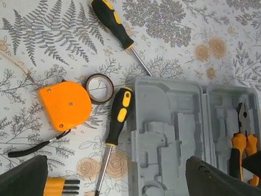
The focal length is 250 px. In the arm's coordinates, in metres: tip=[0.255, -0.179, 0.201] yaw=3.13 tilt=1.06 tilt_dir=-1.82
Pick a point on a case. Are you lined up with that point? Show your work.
Case: at (172, 139)
Spot straight below the gripper: (58, 163)
Error right in the image: about 0.163 m
Error up in the image: about 0.035 m
Image right, in the arm's axes = (cos(yaw), sin(yaw)) = (cos(3.13), sin(3.13)) = (-1.000, 0.012)
Image up, in the arm's axes = (-sin(yaw), cos(yaw)) = (-0.012, -1.000)
Move = error right * image right + error up * image up = 0.163 * (-1.000, 0.012) + 0.035 * (-0.012, -1.000) = (-0.163, -0.033) m
New position = tip + move = (0.255, -0.179) + (-0.163, -0.033) = (0.092, -0.212) m
Length of the move = sqrt((-0.163)^2 + (-0.033)^2) = 0.166 m
Lined up (within 0.02 m)? 0.166 >= 0.02, so no
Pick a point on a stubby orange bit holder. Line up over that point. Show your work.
Stubby orange bit holder: at (57, 191)
Spot straight below the gripper: (58, 163)
Error right in the image: about -0.002 m
Error up in the image: about -0.035 m
Image right, in the arm's axes = (cos(yaw), sin(yaw)) = (cos(3.13), sin(3.13)) = (-1.000, 0.012)
Image up, in the arm's axes = (-sin(yaw), cos(yaw)) = (-0.012, -1.000)
Move = error right * image right + error up * image up = -0.002 * (-1.000, 0.012) + (-0.035) * (-0.012, -1.000) = (0.002, 0.035) m
New position = tip + move = (0.255, -0.179) + (0.002, 0.035) = (0.257, -0.144) m
Length of the move = sqrt(0.002^2 + 0.035^2) = 0.035 m
Lined up before the move (within 0.02 m)? 0.035 >= 0.02, so no
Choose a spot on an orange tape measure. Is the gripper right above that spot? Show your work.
Orange tape measure: at (64, 104)
Spot straight below the gripper: (58, 163)
Error right in the image: about 0.001 m
Error up in the image: about 0.072 m
Image right, in the arm's axes = (cos(yaw), sin(yaw)) = (cos(3.13), sin(3.13)) = (-1.000, 0.012)
Image up, in the arm's axes = (-sin(yaw), cos(yaw)) = (-0.012, -1.000)
Move = error right * image right + error up * image up = 0.001 * (-1.000, 0.012) + 0.072 * (-0.012, -1.000) = (-0.002, -0.072) m
New position = tip + move = (0.255, -0.179) + (-0.002, -0.072) = (0.253, -0.251) m
Length of the move = sqrt((-0.002)^2 + (-0.072)^2) = 0.072 m
Lined up (within 0.02 m)? 0.072 >= 0.02, so no
